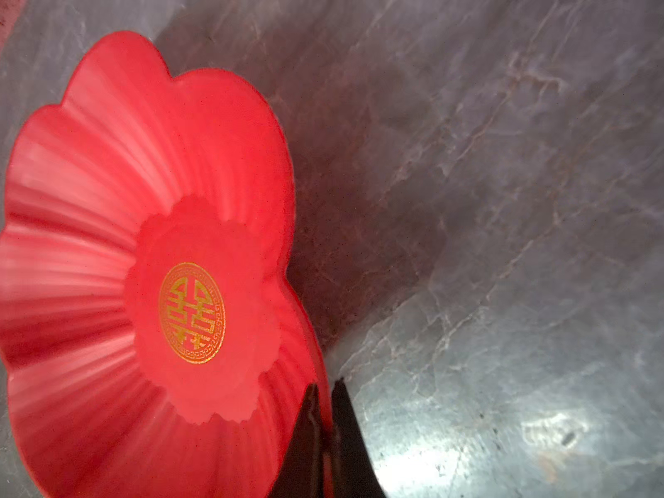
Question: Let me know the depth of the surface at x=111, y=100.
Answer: 5.8 inches.

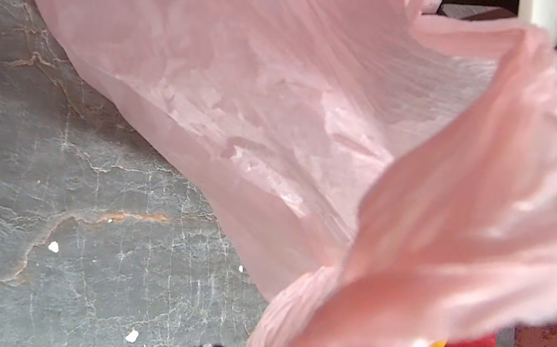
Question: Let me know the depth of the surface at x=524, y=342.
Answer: 32.5 inches.

